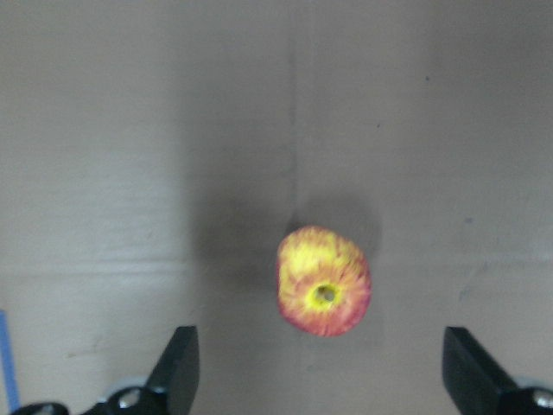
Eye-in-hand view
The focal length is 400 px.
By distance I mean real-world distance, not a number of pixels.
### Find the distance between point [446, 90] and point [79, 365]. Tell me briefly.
roughly 29.5 cm

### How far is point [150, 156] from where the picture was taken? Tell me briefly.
Its depth is about 24.3 cm.

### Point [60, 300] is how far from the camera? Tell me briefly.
Roughly 25.7 cm.

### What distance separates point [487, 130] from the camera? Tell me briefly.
Somewhere near 25.5 cm.

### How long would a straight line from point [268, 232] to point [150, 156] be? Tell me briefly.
About 8.6 cm apart.

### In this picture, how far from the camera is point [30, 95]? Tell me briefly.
Depth: 23.2 cm.

